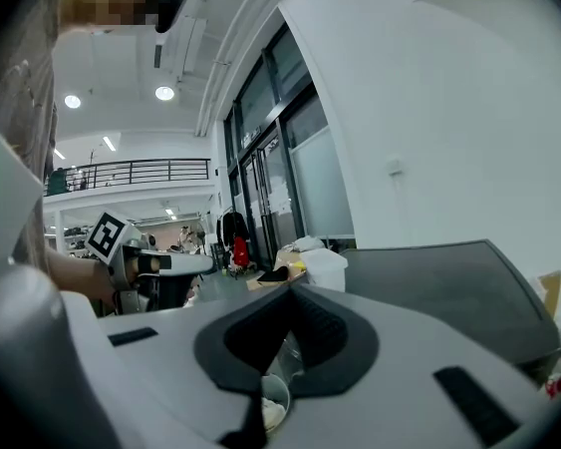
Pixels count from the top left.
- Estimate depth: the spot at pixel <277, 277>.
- 58.1 inches
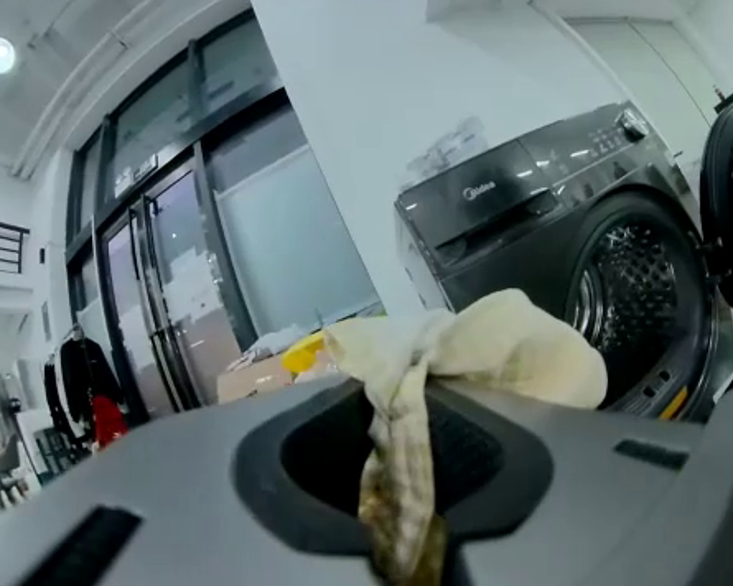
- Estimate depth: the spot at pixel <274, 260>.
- 65.6 inches
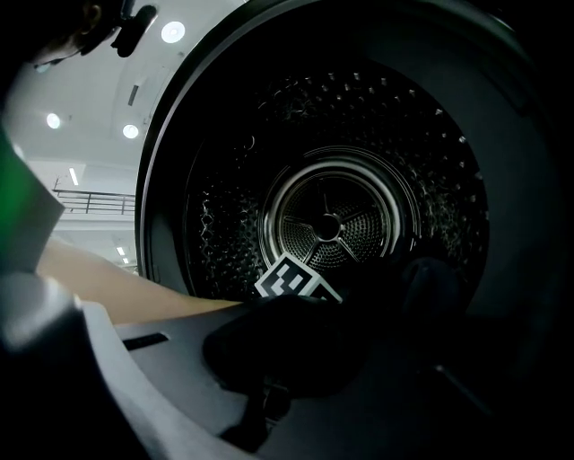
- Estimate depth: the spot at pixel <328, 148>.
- 17.1 inches
